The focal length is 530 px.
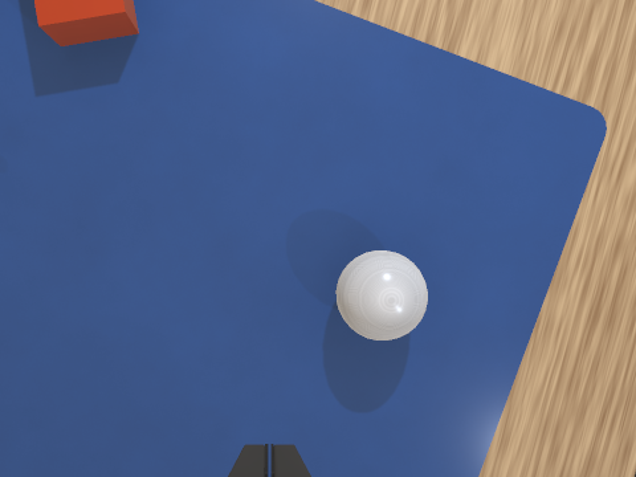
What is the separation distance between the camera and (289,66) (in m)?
0.274

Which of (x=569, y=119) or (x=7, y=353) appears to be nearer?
(x=7, y=353)

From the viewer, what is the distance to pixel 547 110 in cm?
28.7

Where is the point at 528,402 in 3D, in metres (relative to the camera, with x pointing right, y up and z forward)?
(0.109, -0.086, 0.288)

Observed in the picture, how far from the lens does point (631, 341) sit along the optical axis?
29.4 centimetres

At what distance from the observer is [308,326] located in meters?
0.276

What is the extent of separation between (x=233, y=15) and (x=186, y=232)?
0.115 metres

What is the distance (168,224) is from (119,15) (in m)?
0.102

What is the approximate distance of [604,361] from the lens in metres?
0.292

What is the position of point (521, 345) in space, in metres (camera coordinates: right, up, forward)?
(0.105, -0.056, 0.286)

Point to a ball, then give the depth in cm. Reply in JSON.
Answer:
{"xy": [382, 294], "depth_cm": 23.6}

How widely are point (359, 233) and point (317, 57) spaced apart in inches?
3.69

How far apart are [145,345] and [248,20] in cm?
17.5

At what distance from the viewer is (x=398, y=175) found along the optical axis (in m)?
0.280

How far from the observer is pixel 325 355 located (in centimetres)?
27.6

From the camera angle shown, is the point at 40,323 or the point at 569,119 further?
the point at 569,119

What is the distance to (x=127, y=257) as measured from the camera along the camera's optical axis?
26.7 cm
